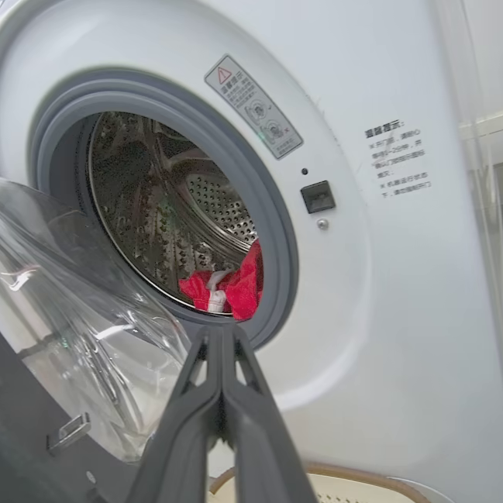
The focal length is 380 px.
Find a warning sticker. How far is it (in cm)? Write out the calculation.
Pixel: (253, 106)
Edges: (215, 65), (293, 150)
Span in the image = √((293 - 215)² + (150 - 65)²) = 115 px
Physical span ≈ 8.2 cm
Distance from the camera = focal length × physical span / span in the image = 380 × 8.2 / 115 = 27.1 cm
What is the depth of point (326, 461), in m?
0.462
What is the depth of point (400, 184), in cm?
23.8
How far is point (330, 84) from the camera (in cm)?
22.5
